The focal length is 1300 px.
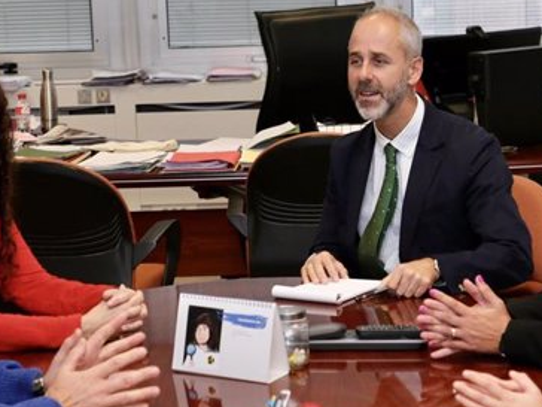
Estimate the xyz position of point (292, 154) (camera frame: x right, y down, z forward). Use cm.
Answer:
(7, -16, 413)

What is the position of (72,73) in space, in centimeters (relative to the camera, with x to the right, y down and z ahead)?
(-110, -72, 721)

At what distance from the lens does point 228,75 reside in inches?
268

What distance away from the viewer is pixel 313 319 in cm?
264

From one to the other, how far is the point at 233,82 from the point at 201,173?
2371mm

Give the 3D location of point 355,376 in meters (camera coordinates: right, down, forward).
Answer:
(0.15, 0.30, 2.27)

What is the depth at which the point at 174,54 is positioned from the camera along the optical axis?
23.6 feet

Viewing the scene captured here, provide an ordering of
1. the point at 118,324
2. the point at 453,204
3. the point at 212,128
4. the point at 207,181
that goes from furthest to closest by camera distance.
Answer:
1. the point at 212,128
2. the point at 207,181
3. the point at 453,204
4. the point at 118,324

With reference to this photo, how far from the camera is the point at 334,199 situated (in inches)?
139

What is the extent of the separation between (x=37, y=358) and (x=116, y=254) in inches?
55.3

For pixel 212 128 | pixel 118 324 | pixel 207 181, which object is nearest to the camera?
pixel 118 324

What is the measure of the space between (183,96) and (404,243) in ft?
11.7

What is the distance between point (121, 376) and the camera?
2.03 metres

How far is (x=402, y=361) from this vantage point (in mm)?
2355

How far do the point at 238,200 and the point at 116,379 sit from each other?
2749 mm

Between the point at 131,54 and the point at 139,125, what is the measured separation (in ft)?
2.03

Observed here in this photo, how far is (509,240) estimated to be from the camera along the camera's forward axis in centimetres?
315

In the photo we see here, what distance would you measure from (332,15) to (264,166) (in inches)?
52.0

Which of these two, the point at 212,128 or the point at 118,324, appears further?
the point at 212,128

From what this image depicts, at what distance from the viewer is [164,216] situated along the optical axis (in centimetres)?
507

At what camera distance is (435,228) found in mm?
3388

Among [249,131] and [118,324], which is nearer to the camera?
[118,324]
